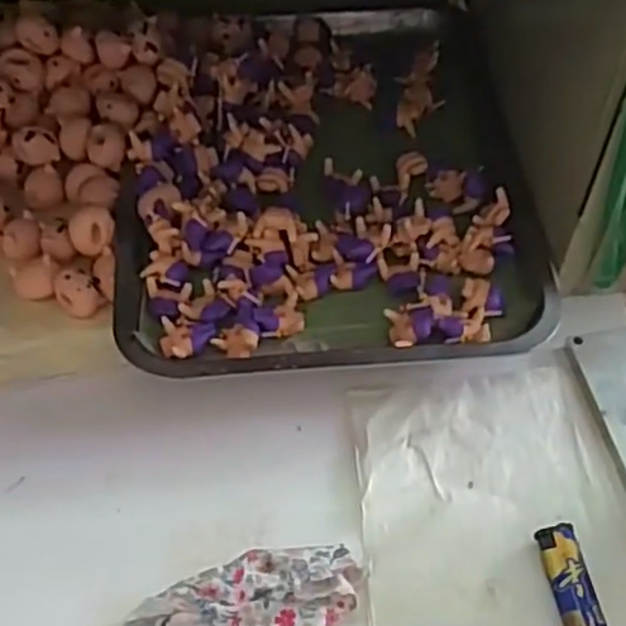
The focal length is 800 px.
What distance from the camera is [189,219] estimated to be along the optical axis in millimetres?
507

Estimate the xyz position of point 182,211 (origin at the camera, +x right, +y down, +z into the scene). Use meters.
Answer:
(-0.079, -0.057, 0.510)

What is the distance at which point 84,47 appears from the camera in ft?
1.924

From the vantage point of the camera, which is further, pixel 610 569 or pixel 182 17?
pixel 182 17

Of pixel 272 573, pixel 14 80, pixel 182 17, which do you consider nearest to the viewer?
pixel 272 573

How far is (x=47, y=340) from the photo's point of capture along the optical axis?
0.493 metres

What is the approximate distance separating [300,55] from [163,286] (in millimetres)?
243

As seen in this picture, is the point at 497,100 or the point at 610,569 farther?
the point at 497,100

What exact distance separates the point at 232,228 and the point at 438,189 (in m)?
0.143

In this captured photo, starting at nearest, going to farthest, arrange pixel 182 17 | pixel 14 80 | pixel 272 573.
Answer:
1. pixel 272 573
2. pixel 14 80
3. pixel 182 17

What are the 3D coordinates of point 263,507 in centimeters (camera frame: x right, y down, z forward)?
(-2.7, 10.9, 43.4)

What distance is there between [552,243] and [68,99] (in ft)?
1.099

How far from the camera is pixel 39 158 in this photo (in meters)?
0.563

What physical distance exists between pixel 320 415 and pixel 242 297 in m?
0.085

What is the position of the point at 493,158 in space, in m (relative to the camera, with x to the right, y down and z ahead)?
(0.124, -0.100, 0.584)

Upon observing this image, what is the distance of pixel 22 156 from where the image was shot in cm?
56.2

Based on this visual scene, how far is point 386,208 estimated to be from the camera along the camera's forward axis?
1.768 ft

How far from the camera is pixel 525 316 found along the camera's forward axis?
493mm

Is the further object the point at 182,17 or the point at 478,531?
the point at 182,17

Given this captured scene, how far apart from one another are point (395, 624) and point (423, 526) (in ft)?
0.190

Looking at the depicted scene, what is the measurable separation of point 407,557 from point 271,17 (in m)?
0.460

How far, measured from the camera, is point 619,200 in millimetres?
455

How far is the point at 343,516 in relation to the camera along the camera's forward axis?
1.393 ft
